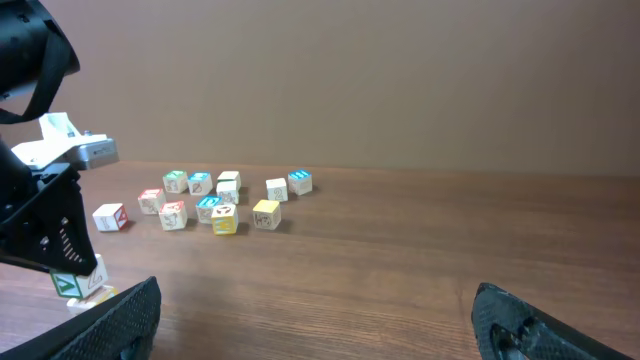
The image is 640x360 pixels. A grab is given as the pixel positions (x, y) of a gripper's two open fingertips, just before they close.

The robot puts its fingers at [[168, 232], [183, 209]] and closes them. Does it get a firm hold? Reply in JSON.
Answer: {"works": true}

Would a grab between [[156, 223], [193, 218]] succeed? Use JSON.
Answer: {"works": true}

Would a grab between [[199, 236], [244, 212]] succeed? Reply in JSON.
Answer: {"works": true}

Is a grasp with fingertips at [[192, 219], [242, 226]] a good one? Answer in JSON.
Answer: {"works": true}

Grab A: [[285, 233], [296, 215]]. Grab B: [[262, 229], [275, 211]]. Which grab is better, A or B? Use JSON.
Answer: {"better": "B", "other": "misses"}

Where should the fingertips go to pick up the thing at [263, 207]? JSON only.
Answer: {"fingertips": [[247, 214], [291, 224]]}

